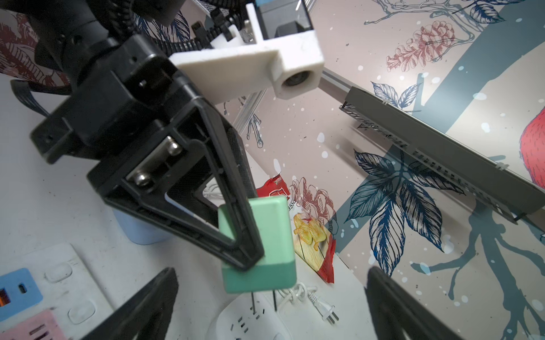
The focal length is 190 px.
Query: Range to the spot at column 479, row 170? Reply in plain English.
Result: As far as I can tell, the spot at column 479, row 170 is 35.2 cm from the camera.
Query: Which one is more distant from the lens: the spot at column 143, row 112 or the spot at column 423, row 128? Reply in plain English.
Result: Between the spot at column 423, row 128 and the spot at column 143, row 112, the one that lies farther from the camera is the spot at column 423, row 128.
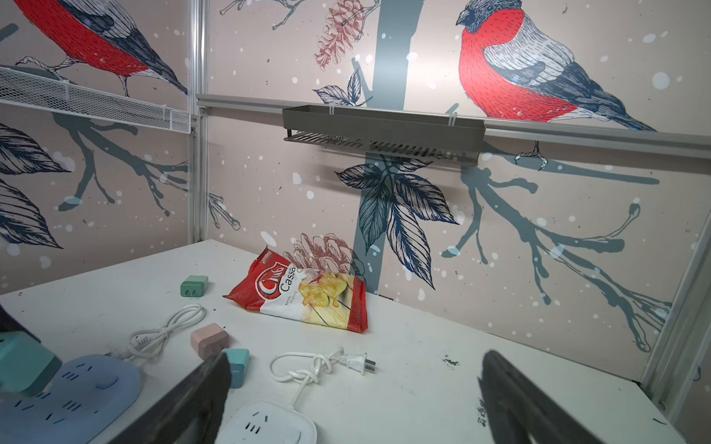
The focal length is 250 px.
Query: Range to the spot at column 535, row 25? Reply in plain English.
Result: As far as I can tell, the spot at column 535, row 25 is 49.6 cm from the camera.
